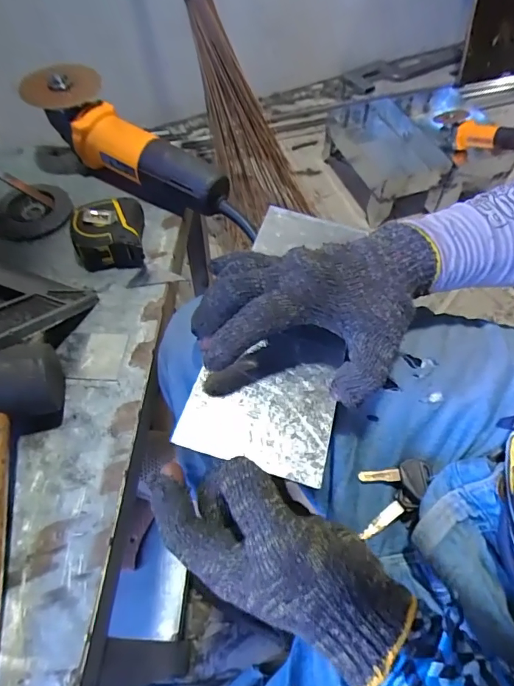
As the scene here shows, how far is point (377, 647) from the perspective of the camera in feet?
0.781

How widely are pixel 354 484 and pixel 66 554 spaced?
0.744 feet

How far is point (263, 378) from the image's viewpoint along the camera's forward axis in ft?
1.080

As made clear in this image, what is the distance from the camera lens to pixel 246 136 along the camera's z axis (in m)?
1.182

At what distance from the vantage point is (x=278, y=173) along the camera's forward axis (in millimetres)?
1238

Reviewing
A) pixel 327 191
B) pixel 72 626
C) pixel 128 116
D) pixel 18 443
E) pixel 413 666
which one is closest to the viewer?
pixel 413 666

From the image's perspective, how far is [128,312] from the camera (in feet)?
1.540

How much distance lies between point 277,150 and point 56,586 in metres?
1.126

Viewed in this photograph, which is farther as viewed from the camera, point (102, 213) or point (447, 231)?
point (102, 213)

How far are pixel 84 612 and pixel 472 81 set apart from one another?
6.826 ft

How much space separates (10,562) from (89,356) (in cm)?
18.3

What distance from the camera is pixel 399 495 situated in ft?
1.174

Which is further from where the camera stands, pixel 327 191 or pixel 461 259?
pixel 327 191

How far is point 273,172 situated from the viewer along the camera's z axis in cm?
127.0

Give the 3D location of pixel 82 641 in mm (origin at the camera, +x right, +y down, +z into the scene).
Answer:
(-120, 205, 308)

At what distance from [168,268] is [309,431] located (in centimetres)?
27.5

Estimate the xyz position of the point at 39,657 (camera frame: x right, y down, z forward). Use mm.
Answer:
(-147, 213, 304)

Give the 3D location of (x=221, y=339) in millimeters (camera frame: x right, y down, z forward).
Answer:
(-23, -3, 290)

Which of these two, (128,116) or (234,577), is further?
(128,116)

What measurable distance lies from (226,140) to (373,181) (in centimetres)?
54.2

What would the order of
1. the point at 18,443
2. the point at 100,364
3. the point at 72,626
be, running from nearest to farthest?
the point at 72,626
the point at 18,443
the point at 100,364

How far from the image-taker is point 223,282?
314mm

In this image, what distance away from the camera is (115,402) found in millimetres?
411
